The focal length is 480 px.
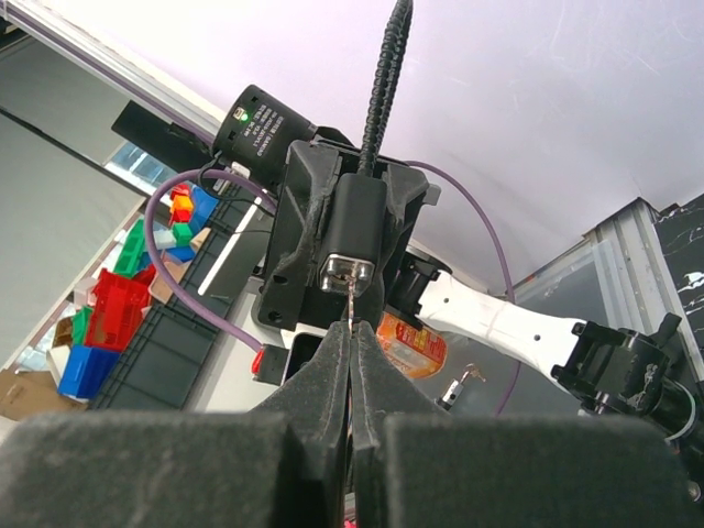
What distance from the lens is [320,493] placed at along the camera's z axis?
5.1cm

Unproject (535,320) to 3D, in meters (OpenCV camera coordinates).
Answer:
(0.185, 0.057, 0.479)

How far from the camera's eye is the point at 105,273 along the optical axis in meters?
2.292

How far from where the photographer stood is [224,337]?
7.855 feet

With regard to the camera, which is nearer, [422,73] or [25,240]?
[422,73]

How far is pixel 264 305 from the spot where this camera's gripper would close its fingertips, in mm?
110

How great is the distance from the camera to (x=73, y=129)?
297.4 cm

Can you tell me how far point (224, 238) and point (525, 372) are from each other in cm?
229.4

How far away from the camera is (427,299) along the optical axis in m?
0.572

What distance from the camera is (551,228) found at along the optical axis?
0.733 meters

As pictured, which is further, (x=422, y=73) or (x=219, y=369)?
(x=219, y=369)

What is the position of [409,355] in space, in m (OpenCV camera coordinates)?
(0.103, 0.165, 0.854)

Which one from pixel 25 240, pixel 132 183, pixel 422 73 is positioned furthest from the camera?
pixel 132 183

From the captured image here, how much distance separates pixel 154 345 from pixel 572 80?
205.7 cm

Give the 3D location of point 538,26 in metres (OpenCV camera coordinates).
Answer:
(0.213, -0.271, 0.542)

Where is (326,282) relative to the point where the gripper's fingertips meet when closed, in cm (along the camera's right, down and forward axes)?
(-0.9, -1.4, 1.3)

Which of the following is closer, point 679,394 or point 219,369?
point 679,394

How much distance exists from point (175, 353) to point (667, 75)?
2.120 meters

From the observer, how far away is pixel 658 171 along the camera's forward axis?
0.630 metres

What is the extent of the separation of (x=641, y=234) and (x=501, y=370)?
0.279 m

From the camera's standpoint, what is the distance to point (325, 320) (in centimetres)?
26.0

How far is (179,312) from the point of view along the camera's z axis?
2.319 meters

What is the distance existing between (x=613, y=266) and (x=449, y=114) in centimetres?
31.1

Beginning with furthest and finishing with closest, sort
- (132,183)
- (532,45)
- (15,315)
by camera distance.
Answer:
(132,183) → (15,315) → (532,45)

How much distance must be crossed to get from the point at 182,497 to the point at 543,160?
702 millimetres

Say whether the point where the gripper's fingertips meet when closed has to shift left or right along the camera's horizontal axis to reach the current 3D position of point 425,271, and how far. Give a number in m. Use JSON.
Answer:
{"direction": "right", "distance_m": 0.090}

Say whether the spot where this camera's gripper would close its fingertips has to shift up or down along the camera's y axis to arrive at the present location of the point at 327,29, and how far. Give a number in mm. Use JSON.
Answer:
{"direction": "up", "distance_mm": 309}
